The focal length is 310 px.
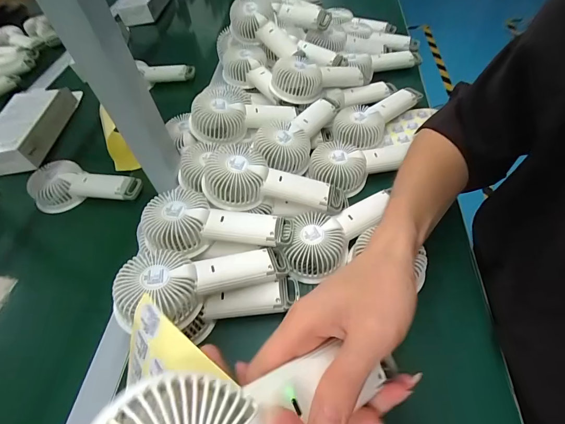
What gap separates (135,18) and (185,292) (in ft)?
3.05

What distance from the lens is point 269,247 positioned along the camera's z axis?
37.6cm

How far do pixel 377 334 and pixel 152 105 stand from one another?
0.38 metres

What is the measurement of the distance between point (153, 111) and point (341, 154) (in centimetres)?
26.2

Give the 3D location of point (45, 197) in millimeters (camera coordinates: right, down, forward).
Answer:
(-373, -23, 491)

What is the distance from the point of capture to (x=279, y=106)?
20.10 inches

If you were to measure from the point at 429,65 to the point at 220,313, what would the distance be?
6.229 feet

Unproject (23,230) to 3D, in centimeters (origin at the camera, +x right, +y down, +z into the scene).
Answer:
(-57.2, 4.1, 68.8)

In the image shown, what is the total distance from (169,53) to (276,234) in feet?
3.23

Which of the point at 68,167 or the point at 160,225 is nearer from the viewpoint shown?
the point at 160,225

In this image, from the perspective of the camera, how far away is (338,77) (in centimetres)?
54.7

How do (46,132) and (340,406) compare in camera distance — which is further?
(46,132)

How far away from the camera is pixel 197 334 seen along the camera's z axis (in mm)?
349

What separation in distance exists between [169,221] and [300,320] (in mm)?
235

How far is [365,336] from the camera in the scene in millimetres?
170

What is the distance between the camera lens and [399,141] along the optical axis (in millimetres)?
514

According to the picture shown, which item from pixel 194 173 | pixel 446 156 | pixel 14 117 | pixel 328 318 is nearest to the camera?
pixel 328 318

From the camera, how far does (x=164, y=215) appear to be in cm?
36.7

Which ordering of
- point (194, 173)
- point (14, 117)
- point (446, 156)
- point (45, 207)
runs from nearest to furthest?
1. point (446, 156)
2. point (194, 173)
3. point (45, 207)
4. point (14, 117)

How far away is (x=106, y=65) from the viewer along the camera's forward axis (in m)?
0.32

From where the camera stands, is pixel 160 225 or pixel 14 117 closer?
pixel 160 225

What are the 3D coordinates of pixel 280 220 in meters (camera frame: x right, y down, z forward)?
(-0.003, 0.011, 0.381)

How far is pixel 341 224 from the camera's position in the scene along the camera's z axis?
394 mm
